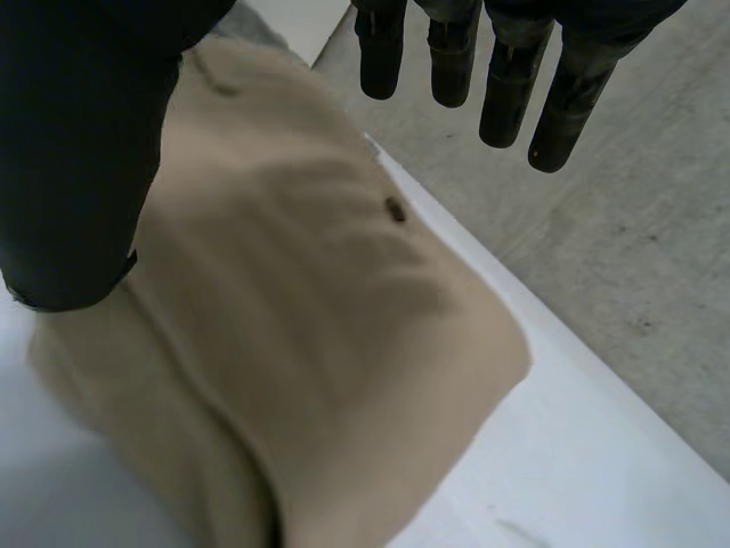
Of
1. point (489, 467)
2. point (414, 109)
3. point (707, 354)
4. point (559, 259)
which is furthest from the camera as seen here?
point (414, 109)

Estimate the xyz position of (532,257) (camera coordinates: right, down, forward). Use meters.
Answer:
(0.266, -0.020, 0.699)

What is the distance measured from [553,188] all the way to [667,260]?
0.183m

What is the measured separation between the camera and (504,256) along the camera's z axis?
28.44 inches

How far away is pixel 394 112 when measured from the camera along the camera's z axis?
84.7 centimetres

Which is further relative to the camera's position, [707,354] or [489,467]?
[707,354]

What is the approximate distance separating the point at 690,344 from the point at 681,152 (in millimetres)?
255

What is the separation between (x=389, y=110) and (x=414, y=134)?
0.077 meters

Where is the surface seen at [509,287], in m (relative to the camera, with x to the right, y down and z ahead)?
(0.203, 0.023, 0.614)

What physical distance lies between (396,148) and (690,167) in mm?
457

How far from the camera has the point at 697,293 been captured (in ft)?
1.905

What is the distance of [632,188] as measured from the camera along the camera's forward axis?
0.626 metres

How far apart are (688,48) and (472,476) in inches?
26.31

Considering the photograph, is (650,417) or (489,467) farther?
(650,417)

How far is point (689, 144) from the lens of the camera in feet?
1.936

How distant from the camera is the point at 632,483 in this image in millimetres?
335

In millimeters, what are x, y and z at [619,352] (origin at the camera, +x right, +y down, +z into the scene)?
(364, 115, 628)

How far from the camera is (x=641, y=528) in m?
0.286

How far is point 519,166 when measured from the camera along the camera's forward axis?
71.4 centimetres

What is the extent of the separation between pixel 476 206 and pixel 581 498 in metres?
0.548

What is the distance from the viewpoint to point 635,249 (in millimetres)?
621

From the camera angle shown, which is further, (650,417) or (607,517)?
(650,417)

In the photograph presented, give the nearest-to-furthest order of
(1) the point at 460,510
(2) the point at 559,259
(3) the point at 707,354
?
1. (1) the point at 460,510
2. (3) the point at 707,354
3. (2) the point at 559,259
